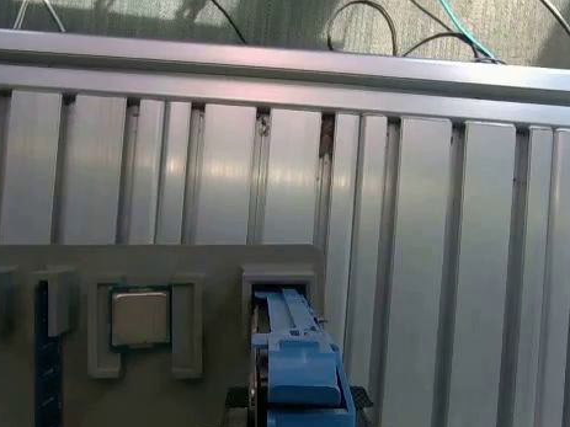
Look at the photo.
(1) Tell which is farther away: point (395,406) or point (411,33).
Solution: Point (411,33).
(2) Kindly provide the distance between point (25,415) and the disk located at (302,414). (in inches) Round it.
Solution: Around 9 inches.
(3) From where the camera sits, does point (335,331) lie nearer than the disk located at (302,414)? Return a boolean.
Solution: False
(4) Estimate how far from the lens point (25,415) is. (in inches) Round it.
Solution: Around 11 inches.
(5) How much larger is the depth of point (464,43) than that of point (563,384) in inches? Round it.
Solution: Around 35 inches.
